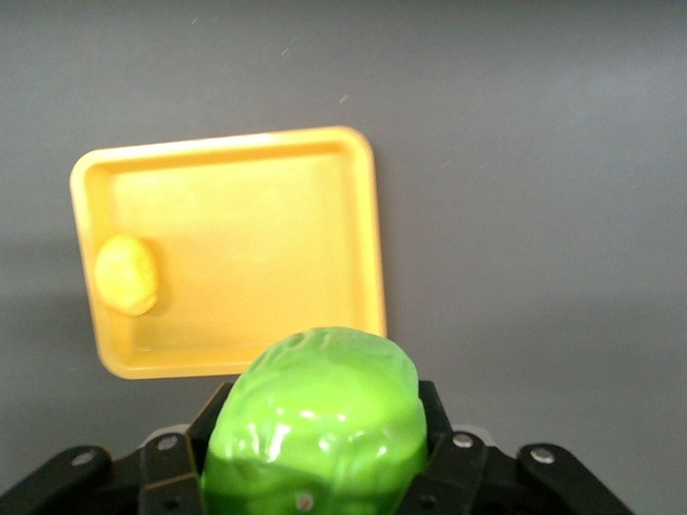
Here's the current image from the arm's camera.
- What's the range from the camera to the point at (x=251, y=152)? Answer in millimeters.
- Approximately 454 millimeters
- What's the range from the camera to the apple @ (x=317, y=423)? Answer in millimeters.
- Approximately 110 millimeters
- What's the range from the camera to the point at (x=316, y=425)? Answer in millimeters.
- Approximately 110 millimeters
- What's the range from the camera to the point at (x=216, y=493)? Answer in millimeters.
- Approximately 108 millimeters
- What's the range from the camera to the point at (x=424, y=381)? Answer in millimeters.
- Approximately 154 millimeters
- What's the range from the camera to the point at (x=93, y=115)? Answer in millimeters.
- Approximately 471 millimeters
